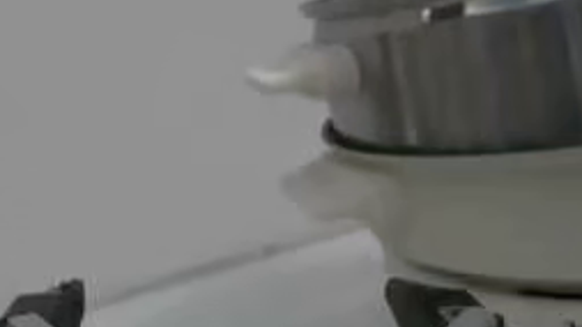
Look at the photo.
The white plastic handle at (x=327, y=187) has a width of 3 centimetres.
